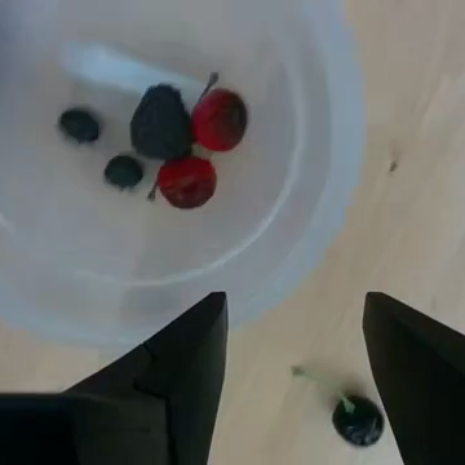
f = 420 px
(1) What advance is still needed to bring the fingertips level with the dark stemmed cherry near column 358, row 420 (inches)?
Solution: 2.8 in.
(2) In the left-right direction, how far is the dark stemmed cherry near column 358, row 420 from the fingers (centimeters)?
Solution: 4.7 cm right or so.
